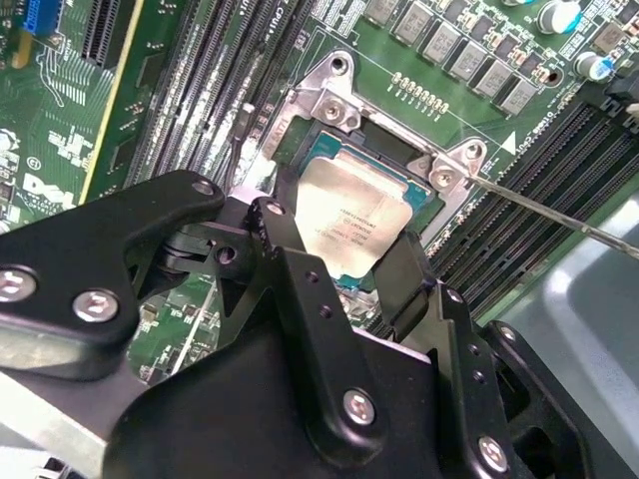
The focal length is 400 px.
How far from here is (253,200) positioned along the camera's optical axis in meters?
0.125

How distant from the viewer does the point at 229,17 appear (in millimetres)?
121

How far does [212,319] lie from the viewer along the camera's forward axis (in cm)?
19.0

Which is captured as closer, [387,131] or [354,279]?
[387,131]

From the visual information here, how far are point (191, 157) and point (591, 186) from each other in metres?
0.148

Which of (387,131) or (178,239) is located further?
(387,131)

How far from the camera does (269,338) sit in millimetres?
76

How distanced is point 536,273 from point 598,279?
0.072ft

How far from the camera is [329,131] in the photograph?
0.447 ft

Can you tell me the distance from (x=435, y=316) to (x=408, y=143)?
0.201 feet

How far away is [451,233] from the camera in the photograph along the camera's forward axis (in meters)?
0.159

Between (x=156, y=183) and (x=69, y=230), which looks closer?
(x=69, y=230)

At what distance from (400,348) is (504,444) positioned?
0.028 metres

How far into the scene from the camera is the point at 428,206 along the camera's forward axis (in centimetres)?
15.1

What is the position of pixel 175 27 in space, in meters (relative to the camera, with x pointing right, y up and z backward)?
(-0.043, 0.064, -0.119)

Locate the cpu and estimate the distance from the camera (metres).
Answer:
(349, 214), 0.142 metres

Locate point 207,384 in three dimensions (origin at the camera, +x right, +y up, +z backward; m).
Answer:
(-0.017, -0.023, -0.061)

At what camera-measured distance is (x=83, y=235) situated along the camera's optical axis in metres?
0.071
